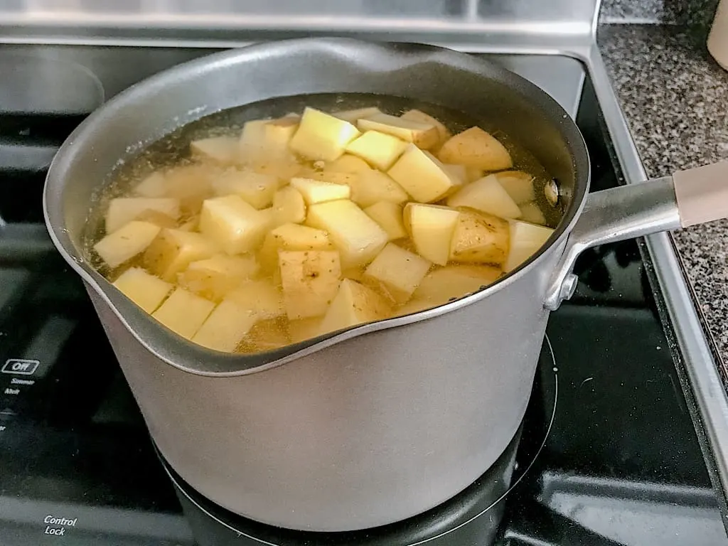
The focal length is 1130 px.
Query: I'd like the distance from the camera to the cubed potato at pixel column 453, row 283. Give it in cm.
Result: 44
